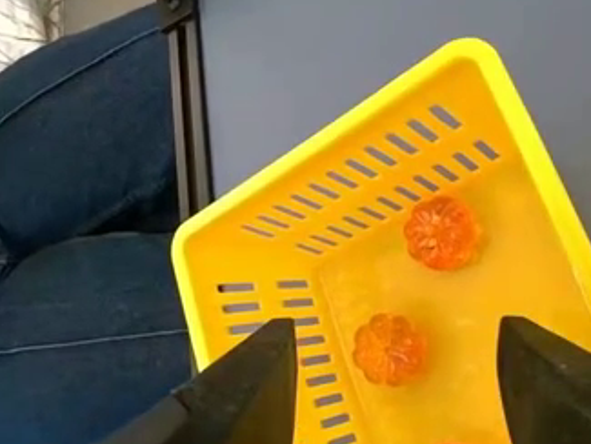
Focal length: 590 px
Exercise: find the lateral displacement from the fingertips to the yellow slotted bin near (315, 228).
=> Left: 21 mm
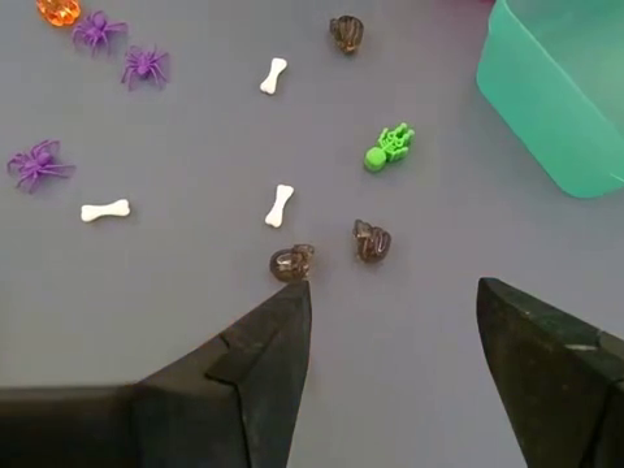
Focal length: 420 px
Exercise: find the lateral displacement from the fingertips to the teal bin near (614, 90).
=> Right: 164 mm
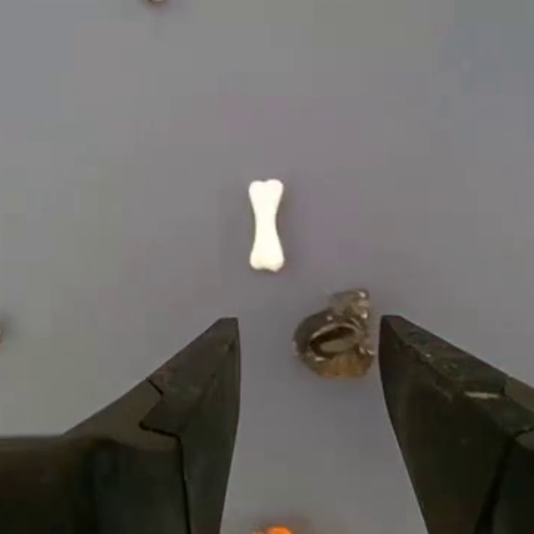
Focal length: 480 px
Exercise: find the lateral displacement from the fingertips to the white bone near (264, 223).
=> Left: 10 mm
